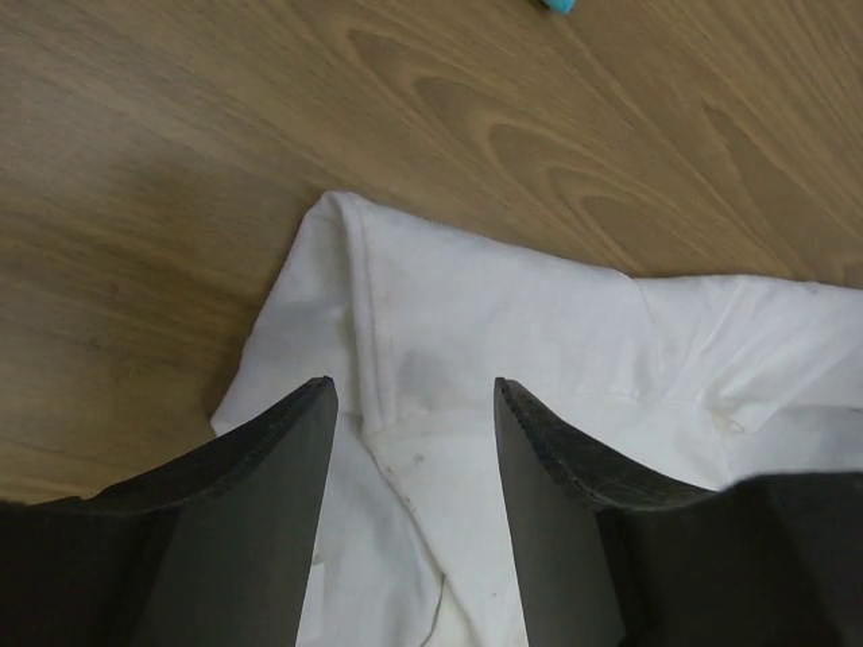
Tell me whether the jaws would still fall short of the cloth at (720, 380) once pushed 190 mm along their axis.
Nope
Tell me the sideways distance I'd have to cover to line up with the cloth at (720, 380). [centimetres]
Right 17.1 cm
